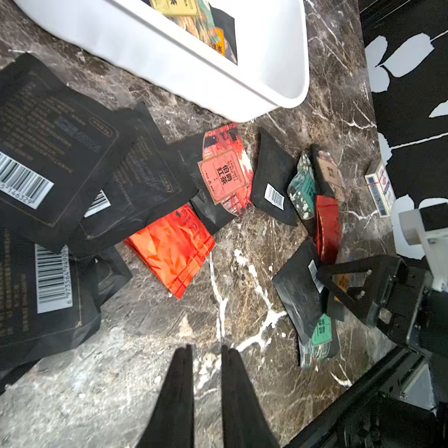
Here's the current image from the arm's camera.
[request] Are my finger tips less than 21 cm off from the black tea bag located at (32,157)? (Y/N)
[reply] Y
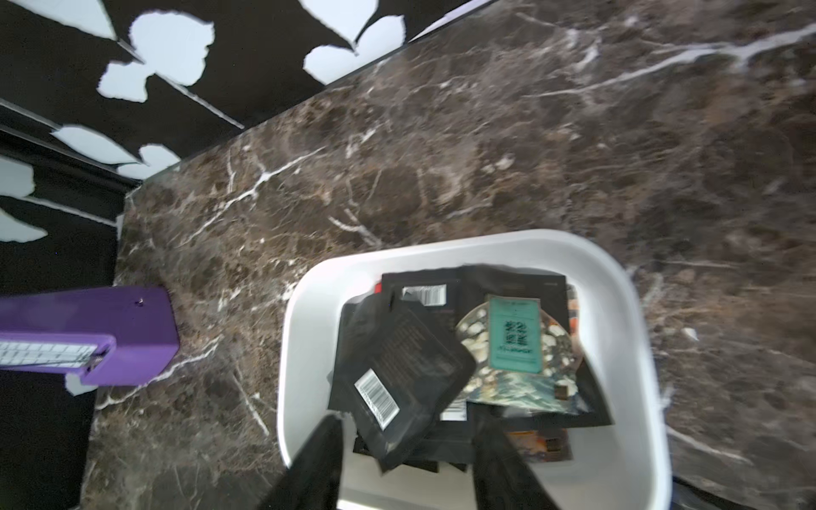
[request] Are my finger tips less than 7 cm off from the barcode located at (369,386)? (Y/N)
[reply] N
